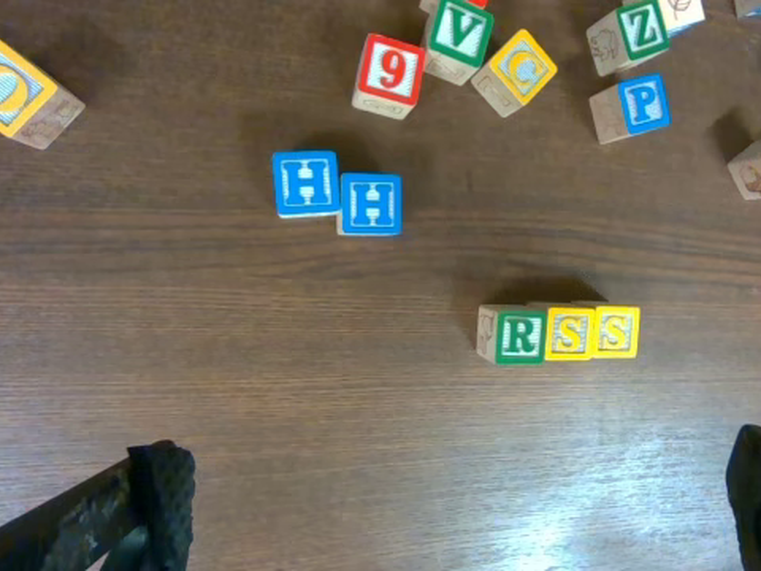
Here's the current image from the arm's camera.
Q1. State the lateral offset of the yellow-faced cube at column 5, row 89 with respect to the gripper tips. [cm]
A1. Left by 18.5 cm.

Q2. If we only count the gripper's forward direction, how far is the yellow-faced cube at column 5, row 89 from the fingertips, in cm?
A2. 15.8 cm.

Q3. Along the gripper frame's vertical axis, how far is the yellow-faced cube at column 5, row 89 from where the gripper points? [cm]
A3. Up by 5.2 cm.

